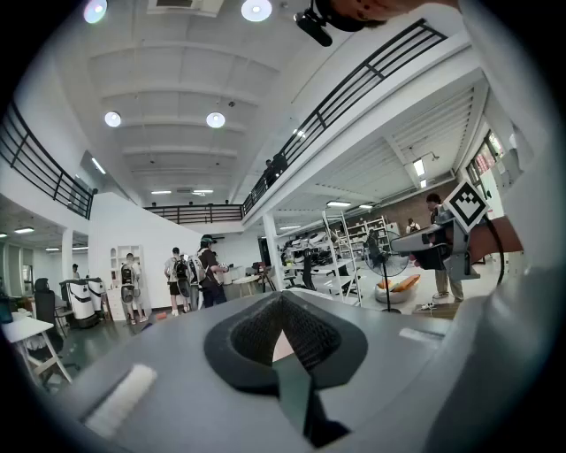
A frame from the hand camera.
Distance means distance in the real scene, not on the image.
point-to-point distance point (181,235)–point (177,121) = 4.24 m
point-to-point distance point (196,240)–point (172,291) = 1.66 m
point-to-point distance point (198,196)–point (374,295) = 10.08 m
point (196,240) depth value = 3.62 m
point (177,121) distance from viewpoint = 3.39 m
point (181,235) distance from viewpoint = 3.37 m
